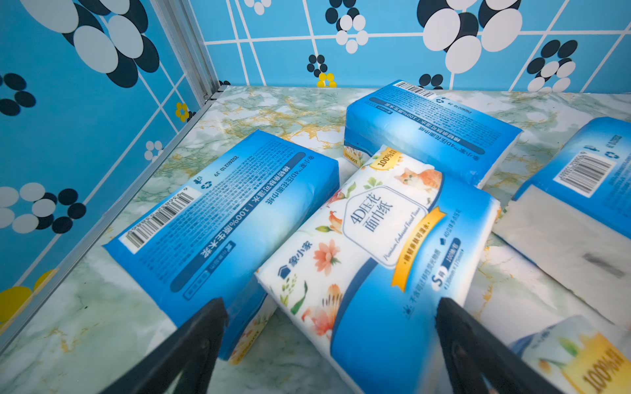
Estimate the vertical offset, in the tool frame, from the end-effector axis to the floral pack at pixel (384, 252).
up: 0.006 metres
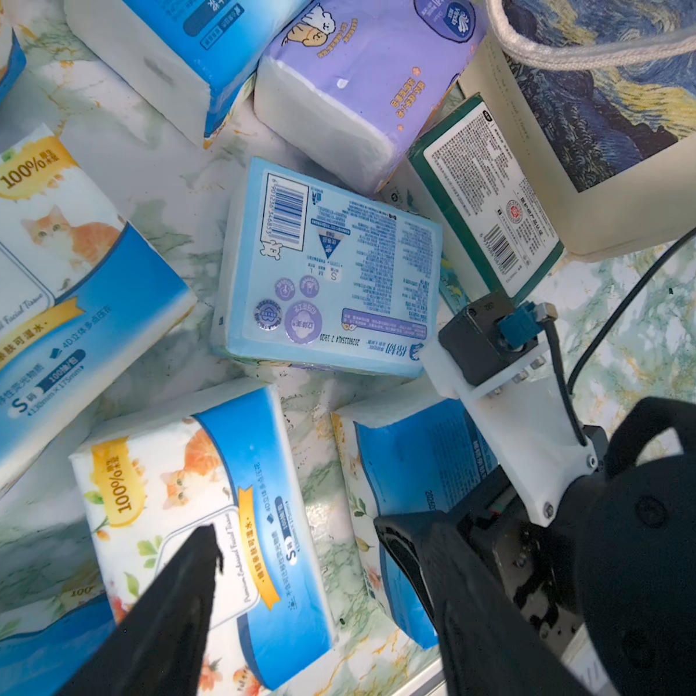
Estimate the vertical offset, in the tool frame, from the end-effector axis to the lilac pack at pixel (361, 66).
up: 0.113 metres
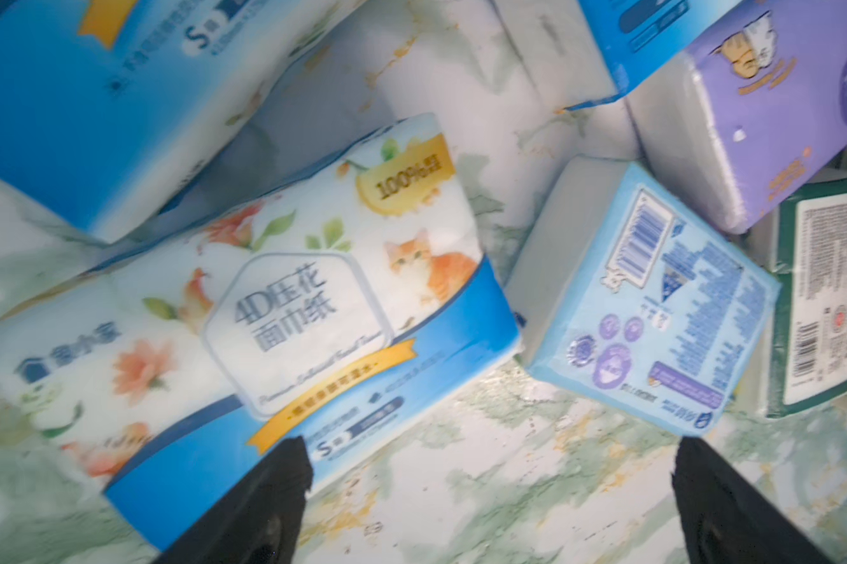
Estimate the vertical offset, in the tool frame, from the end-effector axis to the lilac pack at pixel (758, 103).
up: 0.043 metres
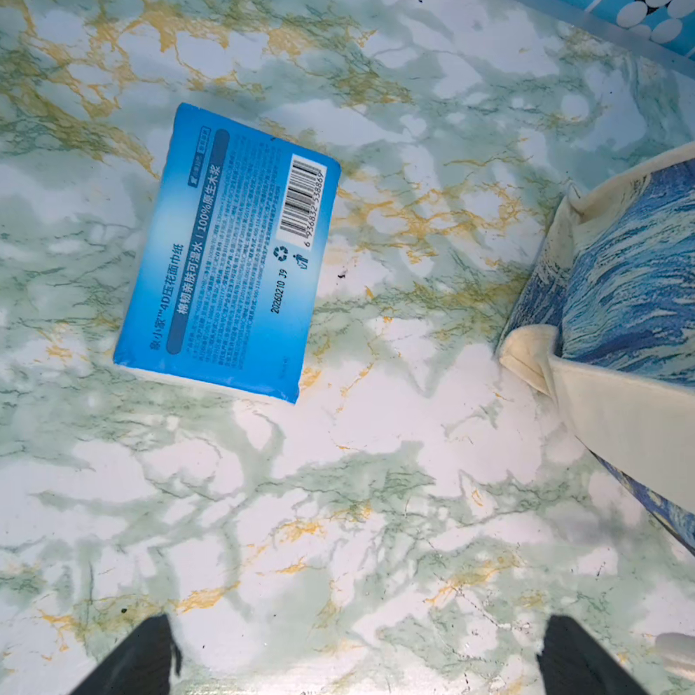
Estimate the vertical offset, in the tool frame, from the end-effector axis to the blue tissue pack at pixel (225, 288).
up: 0.017 metres
